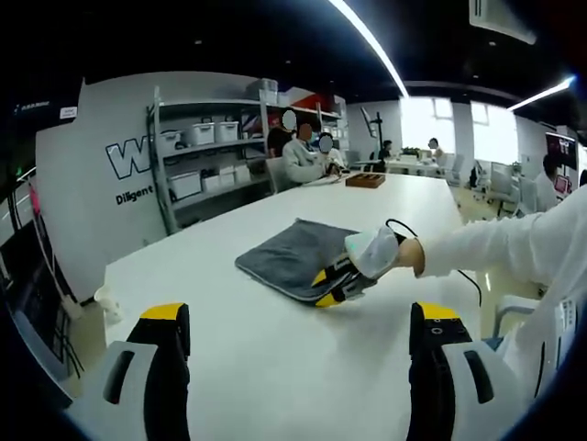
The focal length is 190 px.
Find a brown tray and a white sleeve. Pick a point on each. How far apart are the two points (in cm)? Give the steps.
Brown tray: at (363, 179), depth ≈ 141.7 cm
White sleeve: at (303, 175), depth ≈ 166.0 cm
Difference across the image ≈ 46.9 cm
Depth difference = 166.0 − 141.7 = 24.3 cm
Total distance = √(difference across the image² + depth difference²) = √(46.9² + 24.3²) = 52.8 cm
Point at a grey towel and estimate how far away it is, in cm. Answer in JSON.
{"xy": [286, 262], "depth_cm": 53.6}
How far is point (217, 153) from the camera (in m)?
2.658
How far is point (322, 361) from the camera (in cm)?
25.4
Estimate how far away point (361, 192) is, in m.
1.228
